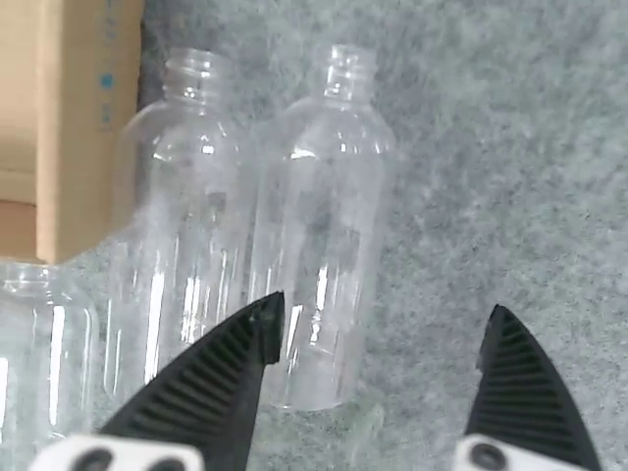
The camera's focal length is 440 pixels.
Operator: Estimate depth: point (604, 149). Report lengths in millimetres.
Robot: about 167 millimetres
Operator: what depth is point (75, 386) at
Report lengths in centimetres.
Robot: about 18.3 centimetres
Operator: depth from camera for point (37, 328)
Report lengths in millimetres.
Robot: about 176 millimetres
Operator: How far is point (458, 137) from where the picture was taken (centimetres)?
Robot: about 16.3 centimetres
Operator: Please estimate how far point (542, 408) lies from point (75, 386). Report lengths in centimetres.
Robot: about 17.6 centimetres
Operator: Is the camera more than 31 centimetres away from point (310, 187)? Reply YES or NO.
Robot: NO
